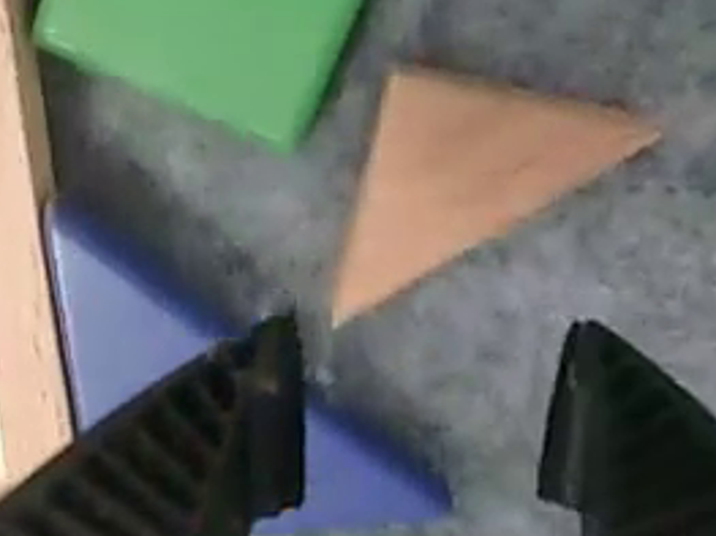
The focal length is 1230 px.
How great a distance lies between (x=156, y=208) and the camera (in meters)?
0.169

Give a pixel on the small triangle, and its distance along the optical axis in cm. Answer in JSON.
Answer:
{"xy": [469, 178], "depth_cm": 15.8}

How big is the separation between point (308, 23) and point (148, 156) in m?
0.031

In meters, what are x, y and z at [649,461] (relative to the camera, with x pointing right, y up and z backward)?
(0.025, -0.016, -0.107)

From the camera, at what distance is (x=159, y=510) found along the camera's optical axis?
10.1 cm

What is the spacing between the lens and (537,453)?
178 mm

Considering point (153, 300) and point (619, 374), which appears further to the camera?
point (153, 300)

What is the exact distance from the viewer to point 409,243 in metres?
0.161

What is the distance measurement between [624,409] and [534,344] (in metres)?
0.059

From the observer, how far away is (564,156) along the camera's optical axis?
15.5 cm

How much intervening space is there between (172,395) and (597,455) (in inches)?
1.50

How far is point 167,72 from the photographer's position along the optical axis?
15.3cm

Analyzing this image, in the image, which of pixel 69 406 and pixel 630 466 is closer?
pixel 630 466

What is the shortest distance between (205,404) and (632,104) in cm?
7.7

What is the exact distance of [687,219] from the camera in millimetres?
167

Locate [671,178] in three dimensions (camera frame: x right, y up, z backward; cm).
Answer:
(4.2, 1.2, -16.5)

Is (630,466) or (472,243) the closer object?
(630,466)

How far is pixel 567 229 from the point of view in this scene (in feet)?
0.550
